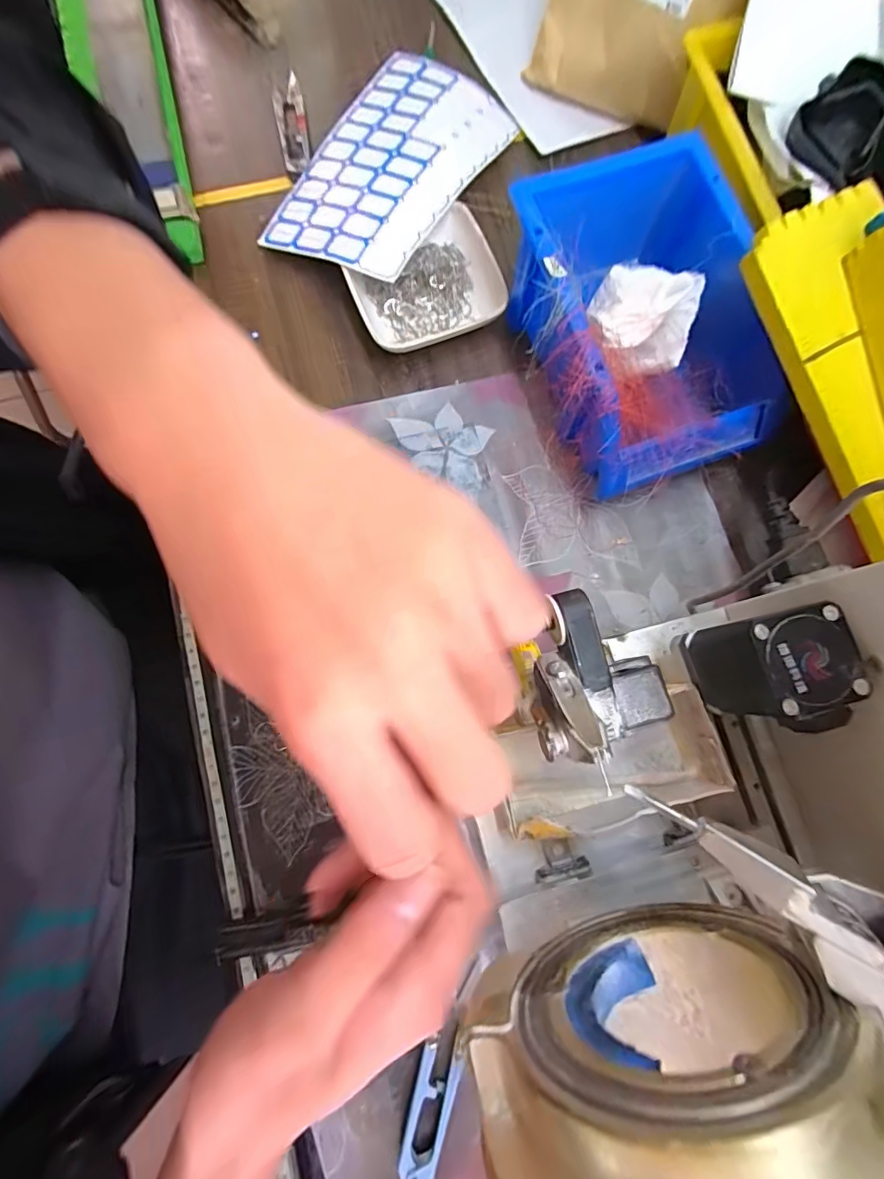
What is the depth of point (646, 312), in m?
0.285
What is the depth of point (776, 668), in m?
0.206
